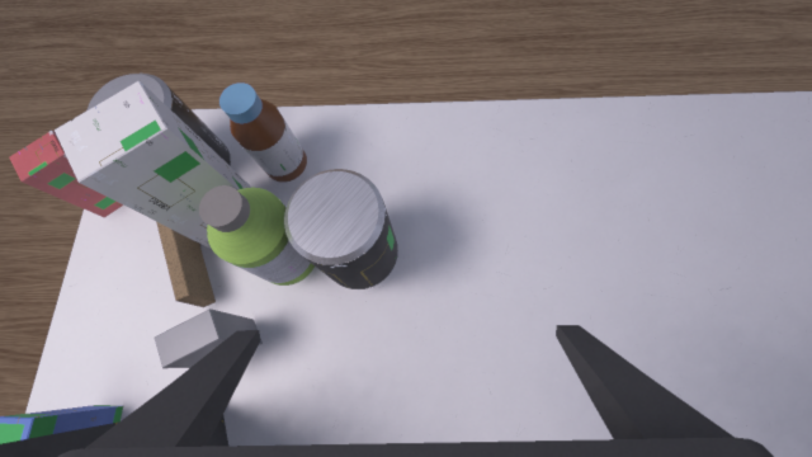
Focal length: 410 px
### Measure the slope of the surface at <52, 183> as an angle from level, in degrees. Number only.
90

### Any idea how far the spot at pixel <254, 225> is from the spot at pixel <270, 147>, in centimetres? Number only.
10.1

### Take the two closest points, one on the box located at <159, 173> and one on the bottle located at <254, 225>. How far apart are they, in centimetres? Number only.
1.1

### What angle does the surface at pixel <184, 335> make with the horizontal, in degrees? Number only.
0

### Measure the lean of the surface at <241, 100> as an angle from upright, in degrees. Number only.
90

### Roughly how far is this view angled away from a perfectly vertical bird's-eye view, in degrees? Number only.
19

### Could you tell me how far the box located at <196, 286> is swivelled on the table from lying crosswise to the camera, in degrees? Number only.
66

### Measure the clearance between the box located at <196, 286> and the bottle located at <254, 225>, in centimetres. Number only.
4.7

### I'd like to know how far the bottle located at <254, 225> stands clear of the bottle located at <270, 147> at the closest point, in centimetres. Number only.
4.7

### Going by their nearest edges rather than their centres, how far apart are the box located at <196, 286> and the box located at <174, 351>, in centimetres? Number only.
3.2

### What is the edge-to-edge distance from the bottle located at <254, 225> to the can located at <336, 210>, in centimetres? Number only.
0.4

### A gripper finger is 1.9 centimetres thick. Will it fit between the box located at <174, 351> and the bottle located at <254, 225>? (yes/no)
Yes.

